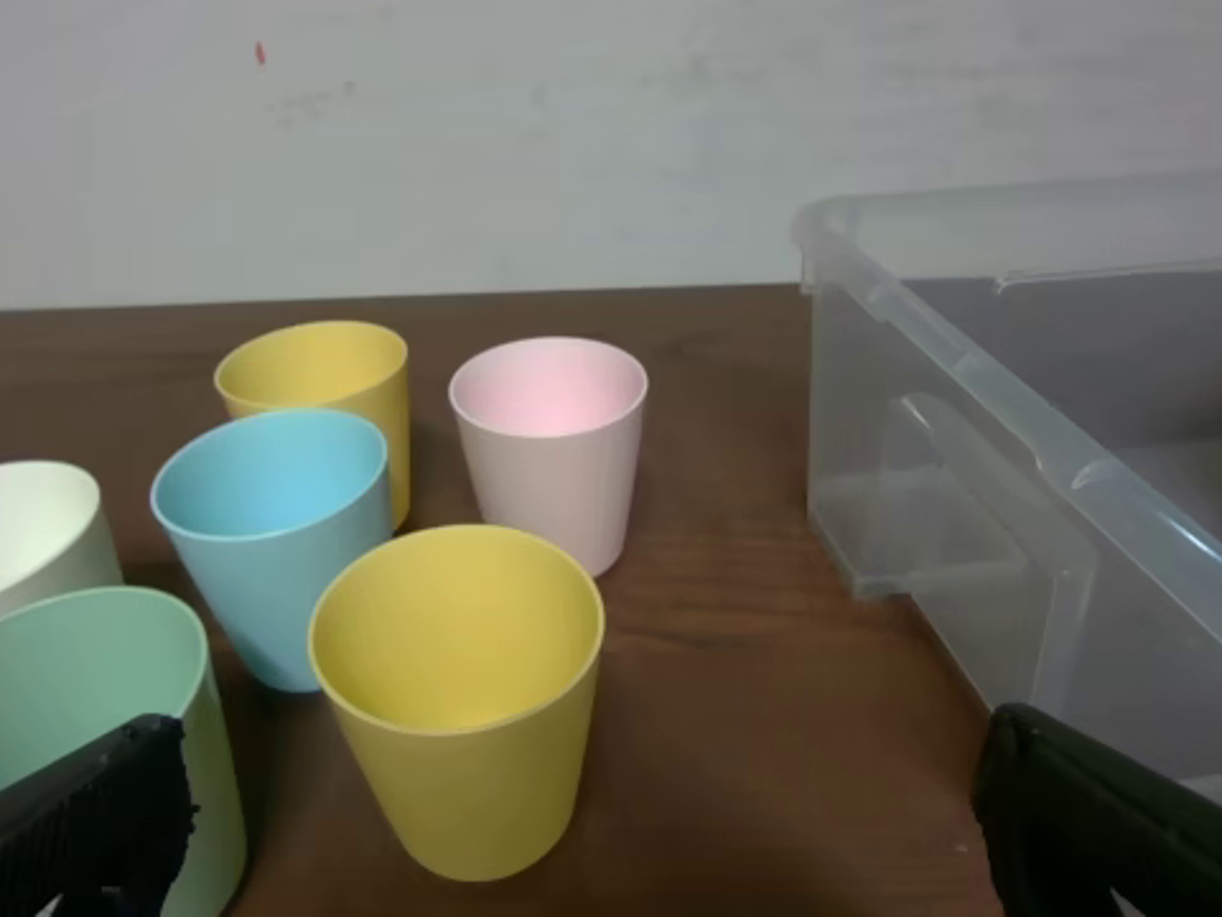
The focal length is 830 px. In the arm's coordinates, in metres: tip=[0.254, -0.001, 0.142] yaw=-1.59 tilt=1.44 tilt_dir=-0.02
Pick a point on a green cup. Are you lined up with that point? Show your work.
Green cup: pixel (92, 661)
Where the gripper would land, going straight down: below the picture
Gap right in the picture: about -0.135 m
Gap up in the picture: about 0.100 m
Picture right, in the arm's axes = (cos(yaw), sin(yaw)) = (cos(-1.59), sin(-1.59)) = (-0.019, -1.000)
Picture up, in the arm's axes = (-sin(yaw), cos(yaw)) = (1.000, -0.019)
Move = gap right * picture right + gap up * picture up = -0.135 * (-0.019, -1.000) + 0.100 * (1.000, -0.019) = (0.103, 0.133) m
New position = tip + move = (0.254, -0.001) + (0.103, 0.133) = (0.357, 0.132) m
Distance to move = sqrt(0.103^2 + 0.133^2) = 0.168 m
Lined up (within 0.02 m)? 0.168 >= 0.02, so no
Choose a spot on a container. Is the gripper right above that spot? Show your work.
Container: pixel (1050, 317)
Where the gripper would land, going straight down: below the picture
Gap right in the picture: about 0.207 m
Gap up in the picture: about 0.266 m
Picture right, in the arm's axes = (cos(yaw), sin(yaw)) = (cos(-1.59), sin(-1.59)) = (-0.019, -1.000)
Picture up, in the arm's axes = (-sin(yaw), cos(yaw)) = (1.000, -0.019)
Move = gap right * picture right + gap up * picture up = 0.207 * (-0.019, -1.000) + 0.266 * (1.000, -0.019) = (0.262, -0.212) m
New position = tip + move = (0.254, -0.001) + (0.262, -0.212) = (0.516, -0.213) m
Distance to move = sqrt(0.262^2 + (-0.212)^2) = 0.337 m
Lined up (within 0.02 m)? 0.337 >= 0.02, so no
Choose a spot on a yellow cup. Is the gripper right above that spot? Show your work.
Yellow cup: pixel (462, 615)
Where the gripper would land, going straight down: below the picture
Gap right in the picture: about -0.032 m
Gap up in the picture: about 0.123 m
Picture right, in the arm's axes = (cos(yaw), sin(yaw)) = (cos(-1.59), sin(-1.59)) = (-0.019, -1.000)
Picture up, in the arm's axes = (-sin(yaw), cos(yaw)) = (1.000, -0.019)
Move = gap right * picture right + gap up * picture up = -0.032 * (-0.019, -1.000) + 0.123 * (1.000, -0.019) = (0.124, 0.030) m
New position = tip + move = (0.254, -0.001) + (0.124, 0.030) = (0.378, 0.029) m
Distance to move = sqrt(0.124^2 + 0.030^2) = 0.128 m
Lined up (within 0.02 m)? 0.128 >= 0.02, so no
